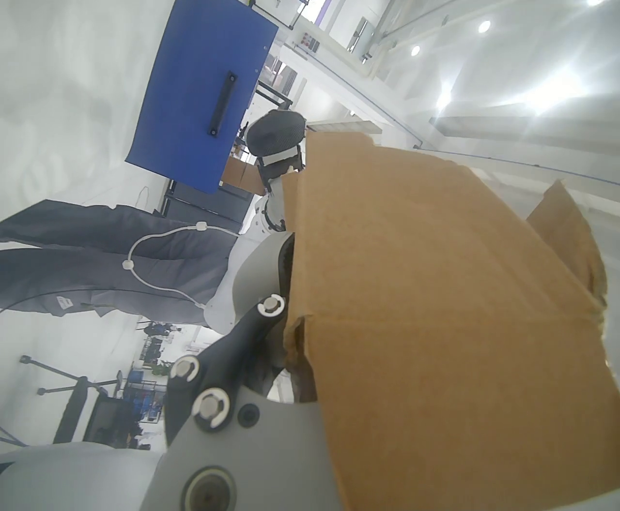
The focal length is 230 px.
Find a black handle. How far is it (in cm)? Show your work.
Position in the image: (231, 79)
Opposite edges: (211, 135), (233, 73)
Apparent size = sqrt((233 - 211)**2 + (135 - 73)**2) = 66 px
True size ~ 13.9 cm
Depth = focal length * true size / apparent size = 230 * 13.9 / 66 = 48.4 cm
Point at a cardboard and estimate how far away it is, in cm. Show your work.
Position in the image: (240, 174)
Opposite edges: (241, 188), (250, 164)
Apparent size = sqrt((250 - 241)**2 + (188 - 164)**2) = 26 px
True size ~ 8.1 cm
Depth = focal length * true size / apparent size = 230 * 8.1 / 26 = 71.7 cm
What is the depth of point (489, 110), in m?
4.084
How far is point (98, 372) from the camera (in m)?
2.827
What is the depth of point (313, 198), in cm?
9.6
